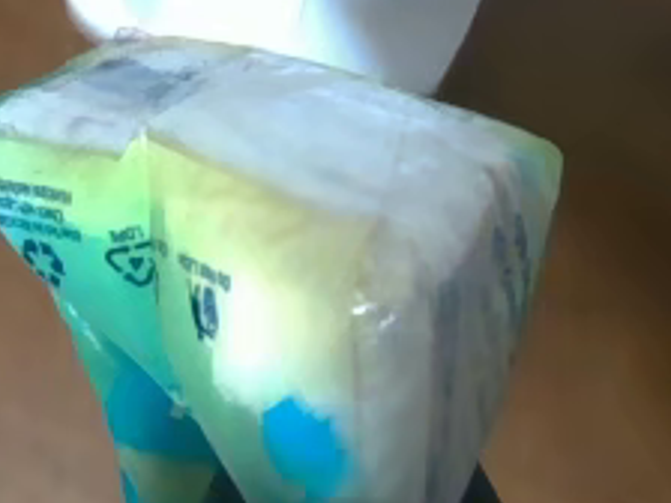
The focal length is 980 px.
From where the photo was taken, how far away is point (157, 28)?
0.697 feet

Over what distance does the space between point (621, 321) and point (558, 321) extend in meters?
0.02

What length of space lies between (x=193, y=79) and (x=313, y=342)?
3.4 centimetres

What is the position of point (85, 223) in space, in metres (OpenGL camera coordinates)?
(-0.021, 0.002, -0.082)

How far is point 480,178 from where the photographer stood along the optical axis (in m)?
0.08

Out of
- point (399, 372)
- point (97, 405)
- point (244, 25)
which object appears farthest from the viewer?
point (97, 405)

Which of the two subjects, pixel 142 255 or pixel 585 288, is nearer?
pixel 142 255

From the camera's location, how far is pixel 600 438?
24.3 cm

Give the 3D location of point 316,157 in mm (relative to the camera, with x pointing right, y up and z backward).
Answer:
(-2, 8, -79)

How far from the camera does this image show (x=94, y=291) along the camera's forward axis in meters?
0.09

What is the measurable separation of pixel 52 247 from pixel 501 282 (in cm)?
3.9

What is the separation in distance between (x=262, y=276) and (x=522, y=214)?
28 millimetres

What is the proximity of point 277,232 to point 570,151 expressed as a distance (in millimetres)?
196

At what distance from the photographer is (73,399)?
231 mm

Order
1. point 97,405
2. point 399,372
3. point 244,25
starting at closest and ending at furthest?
point 399,372 → point 244,25 → point 97,405

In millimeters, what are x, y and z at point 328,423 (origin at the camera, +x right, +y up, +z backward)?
(-1, -12, -69)

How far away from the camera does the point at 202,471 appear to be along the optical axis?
0.322 ft

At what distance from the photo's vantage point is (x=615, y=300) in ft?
0.82

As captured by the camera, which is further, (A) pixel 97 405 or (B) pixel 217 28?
(A) pixel 97 405

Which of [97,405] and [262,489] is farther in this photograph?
[97,405]

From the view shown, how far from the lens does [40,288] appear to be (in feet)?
0.77

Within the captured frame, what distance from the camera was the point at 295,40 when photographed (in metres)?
0.20
